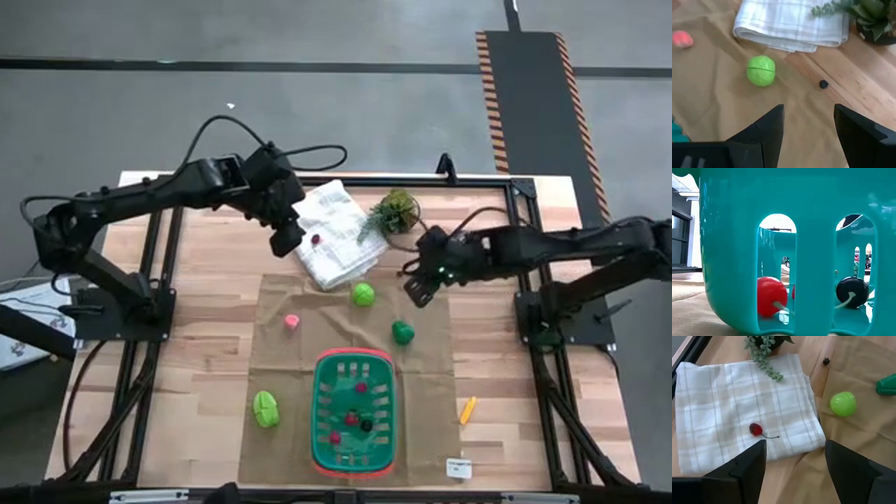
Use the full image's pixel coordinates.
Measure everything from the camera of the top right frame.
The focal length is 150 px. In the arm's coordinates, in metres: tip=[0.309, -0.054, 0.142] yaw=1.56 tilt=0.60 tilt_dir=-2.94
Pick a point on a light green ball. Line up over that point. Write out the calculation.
Light green ball: pixel (761, 70)
Spot straight below the gripper: (814, 115)
Error right in the image ≈ -0.083 m
Error up in the image ≈ 0.068 m
Image right, in the arm's axes = (cos(yaw), sin(yaw)) = (cos(1.56), sin(1.56)) = (0.011, 1.000)
Image up, in the arm's axes = (-sin(yaw), cos(yaw)) = (-1.000, 0.011)
Move = error right * image right + error up * image up = -0.083 * (0.011, 1.000) + 0.068 * (-1.000, 0.011) = (-0.069, -0.082) m
Target = tip + move = (0.309, -0.054) + (-0.069, -0.082) = (0.240, -0.136) m
Distance to move = sqrt((-0.069)^2 + (-0.082)^2) = 0.107 m
Lined up to begin with (within 0.02 m)? 0.107 >= 0.02, so no
